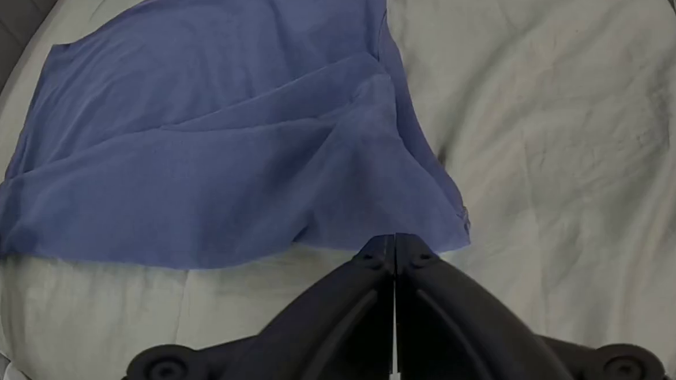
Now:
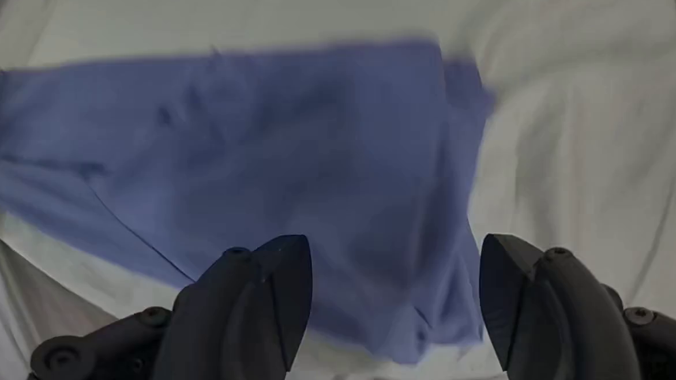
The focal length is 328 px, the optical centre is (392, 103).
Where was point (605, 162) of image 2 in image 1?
[641, 217]
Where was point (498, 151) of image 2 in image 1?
[524, 247]
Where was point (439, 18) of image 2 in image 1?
[425, 105]
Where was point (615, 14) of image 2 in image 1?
[612, 36]
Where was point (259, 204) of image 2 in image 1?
hidden
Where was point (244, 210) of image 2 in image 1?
hidden
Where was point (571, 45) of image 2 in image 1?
[576, 93]
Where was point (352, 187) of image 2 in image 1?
hidden
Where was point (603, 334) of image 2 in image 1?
on the gripper
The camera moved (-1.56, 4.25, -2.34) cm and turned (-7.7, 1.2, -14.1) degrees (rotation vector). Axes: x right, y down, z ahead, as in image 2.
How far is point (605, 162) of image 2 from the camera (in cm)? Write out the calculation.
Match in image 1: (641, 217)
Lens distortion: too large to triangulate
Depth: about 19.0 cm
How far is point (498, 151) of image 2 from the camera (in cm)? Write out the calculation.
Match in image 1: (524, 247)
Lens distortion: too large to triangulate
Depth: about 19.6 cm
